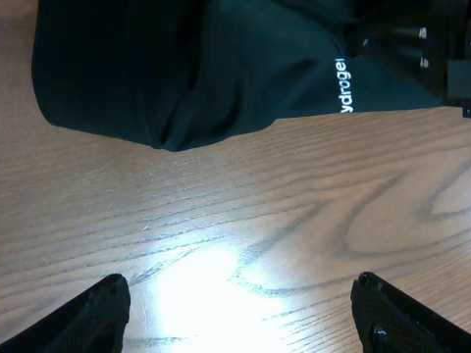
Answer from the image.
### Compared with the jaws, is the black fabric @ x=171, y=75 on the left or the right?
left

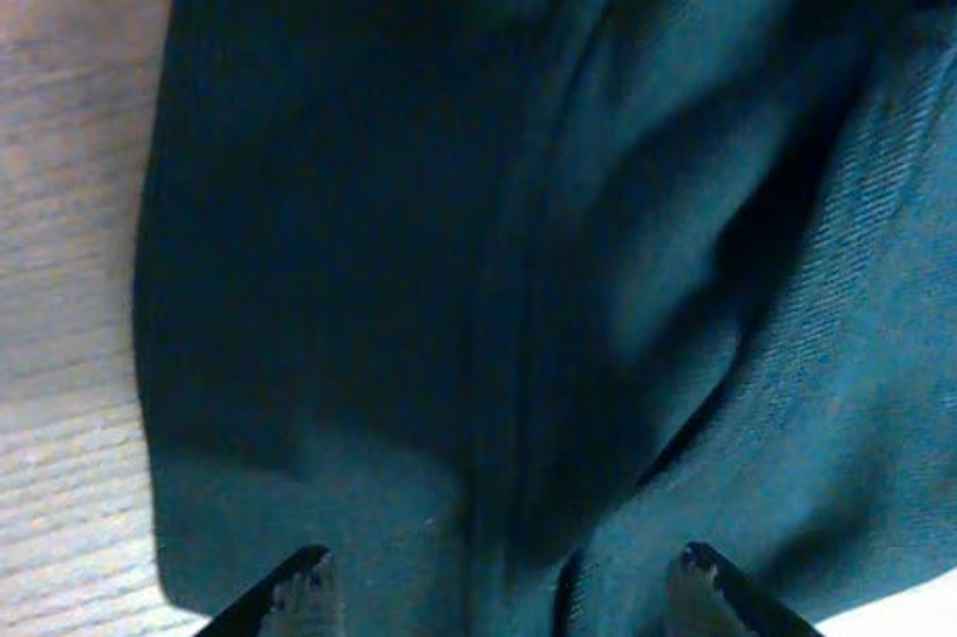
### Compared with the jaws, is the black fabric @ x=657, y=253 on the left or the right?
right

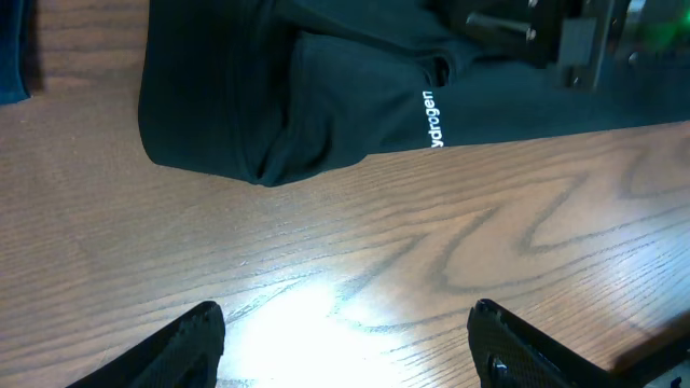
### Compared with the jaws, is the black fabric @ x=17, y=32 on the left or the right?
left

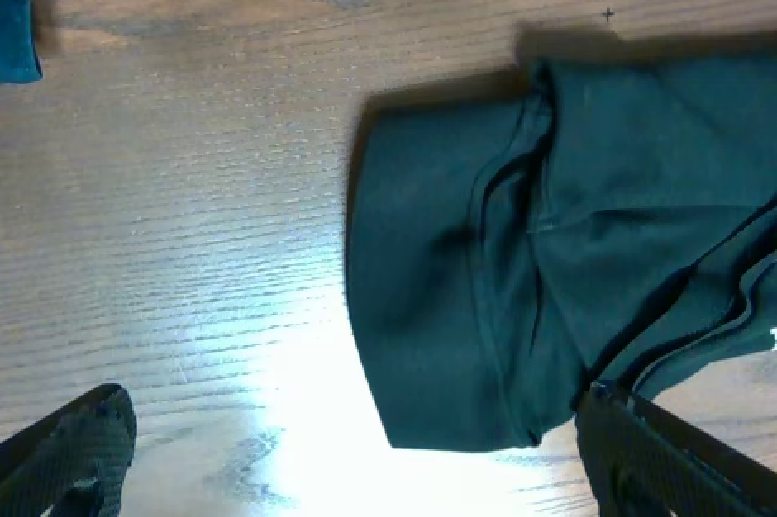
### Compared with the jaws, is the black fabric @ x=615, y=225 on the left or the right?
right

